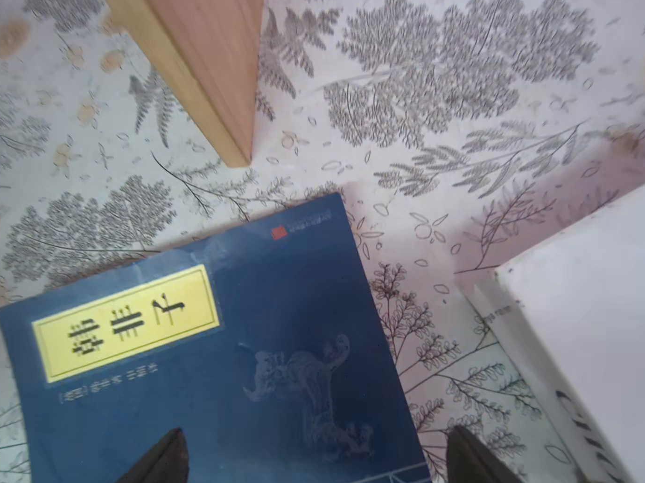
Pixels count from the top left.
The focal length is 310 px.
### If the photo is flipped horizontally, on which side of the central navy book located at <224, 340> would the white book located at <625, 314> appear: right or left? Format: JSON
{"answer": "left"}

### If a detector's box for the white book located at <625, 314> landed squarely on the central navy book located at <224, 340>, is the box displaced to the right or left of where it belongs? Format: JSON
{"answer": "left"}

